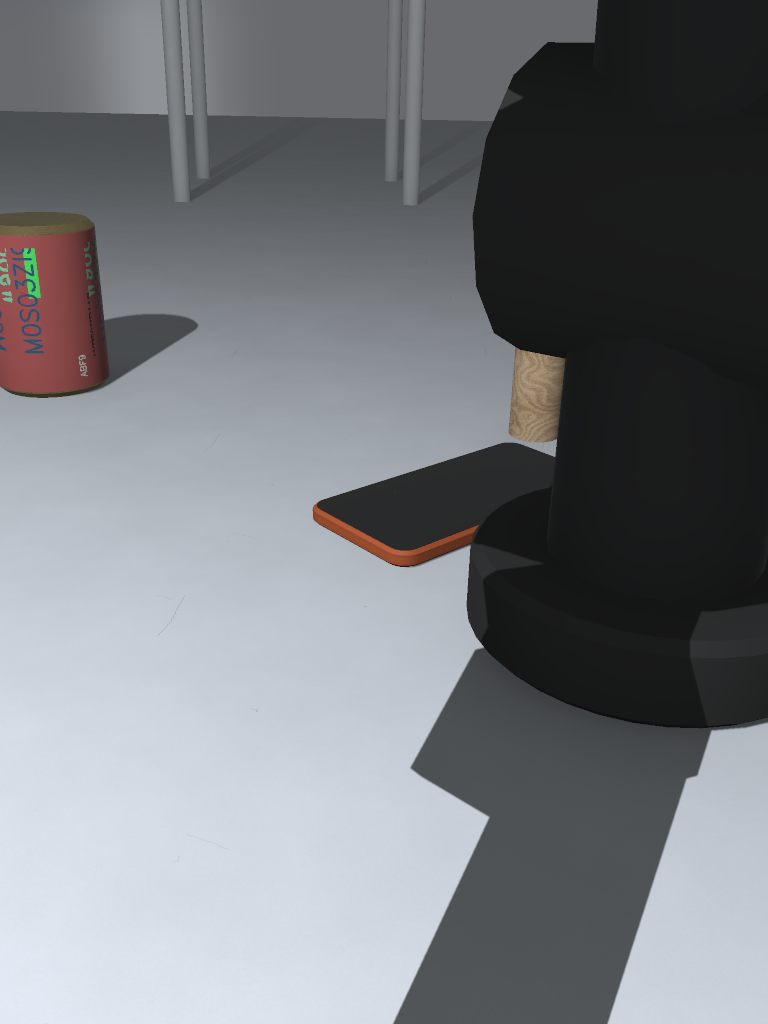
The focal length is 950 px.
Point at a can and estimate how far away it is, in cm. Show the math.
Pixel: (50, 306)
Opposite edges: (54, 396), (55, 212)
Size in pixels = √((55 − 54)² + (396 − 212)²) = 184 px
Physical size ≈ 12.0 cm
Distance = focal length × physical size / size in pixels = 950 × 12.0 / 184 = 62.0 cm
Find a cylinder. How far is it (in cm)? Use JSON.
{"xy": [536, 396], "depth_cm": 56.4}
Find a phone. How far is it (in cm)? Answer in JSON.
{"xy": [434, 503], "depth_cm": 47.0}
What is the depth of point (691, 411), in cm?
30.4
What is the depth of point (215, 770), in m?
0.300
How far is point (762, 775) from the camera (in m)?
0.304
